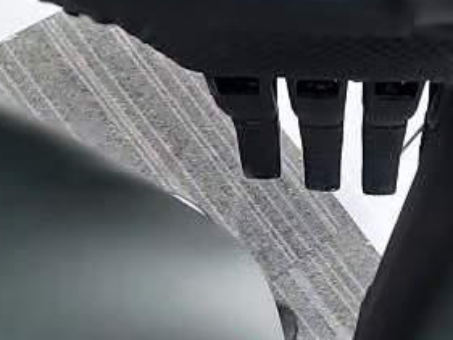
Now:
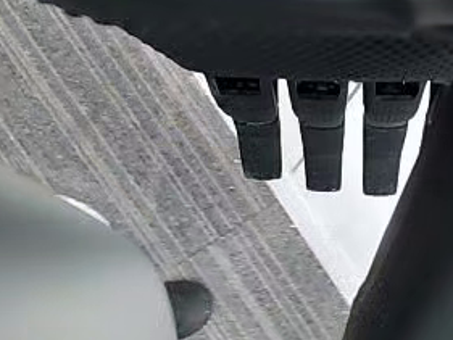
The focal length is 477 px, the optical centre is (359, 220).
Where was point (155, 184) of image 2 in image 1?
[236, 212]
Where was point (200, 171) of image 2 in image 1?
[277, 197]
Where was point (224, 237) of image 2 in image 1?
[303, 259]
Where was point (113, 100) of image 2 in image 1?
[195, 136]
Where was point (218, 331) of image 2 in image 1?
out of view
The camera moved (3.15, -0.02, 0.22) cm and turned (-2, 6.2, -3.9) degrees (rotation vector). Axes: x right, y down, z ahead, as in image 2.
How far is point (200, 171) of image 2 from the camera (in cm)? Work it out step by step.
Same point in image 1: (277, 197)
Lens distortion: small
Corrected for the turn = (277, 197) rotated by (2, -6.2, 3.9) degrees = (225, 172)
Disparity in x = 225 - 200 = 25 px
Pixels from centre = 225 - 359 = -134 px
Depth = (focal length * move right - pixels from centre * move ahead) / disparity = (477 * 3.15 - (-134) * 0.22) / 25 = (1502.55 - (-29.48)) / 25 = 1532.03 / 25 = 61.3 cm
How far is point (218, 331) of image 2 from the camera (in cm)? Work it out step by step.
Same point in image 1: out of view, so can't triangulate
Estimated depth: about 59.5 cm
